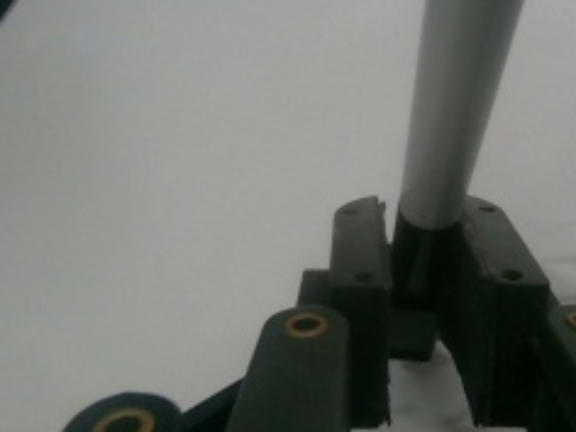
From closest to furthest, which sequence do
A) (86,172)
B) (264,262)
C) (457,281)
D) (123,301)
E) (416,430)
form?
(457,281), (416,430), (264,262), (123,301), (86,172)

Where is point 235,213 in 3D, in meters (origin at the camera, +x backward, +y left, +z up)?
(-0.166, 0.015, 0.001)

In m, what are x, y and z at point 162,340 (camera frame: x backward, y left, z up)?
(-0.161, 0.035, -0.036)

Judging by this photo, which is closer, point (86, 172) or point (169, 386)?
point (169, 386)

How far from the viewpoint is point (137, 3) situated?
0.24 meters

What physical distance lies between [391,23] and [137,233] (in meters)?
0.11

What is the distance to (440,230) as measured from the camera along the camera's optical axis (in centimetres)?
9.0

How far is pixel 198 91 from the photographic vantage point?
0.20 m

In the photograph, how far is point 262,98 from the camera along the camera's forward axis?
0.590 ft

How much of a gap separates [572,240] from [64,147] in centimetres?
19.6

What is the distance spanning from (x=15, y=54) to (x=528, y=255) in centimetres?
28.4

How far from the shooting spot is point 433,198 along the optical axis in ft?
0.27

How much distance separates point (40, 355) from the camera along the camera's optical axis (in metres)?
0.19

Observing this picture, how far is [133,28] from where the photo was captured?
0.784 ft

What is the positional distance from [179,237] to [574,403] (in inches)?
5.31

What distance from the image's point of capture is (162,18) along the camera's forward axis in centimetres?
23.1

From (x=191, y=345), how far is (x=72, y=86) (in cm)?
14.7

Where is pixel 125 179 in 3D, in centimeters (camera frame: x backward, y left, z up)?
(-20.1, 5.7, 1.3)

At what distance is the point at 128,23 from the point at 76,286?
0.12m

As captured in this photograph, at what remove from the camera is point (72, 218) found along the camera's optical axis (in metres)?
0.21

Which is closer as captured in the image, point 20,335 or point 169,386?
point 169,386

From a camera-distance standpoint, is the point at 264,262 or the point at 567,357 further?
the point at 264,262

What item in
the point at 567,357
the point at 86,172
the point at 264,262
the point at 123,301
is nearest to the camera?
the point at 567,357
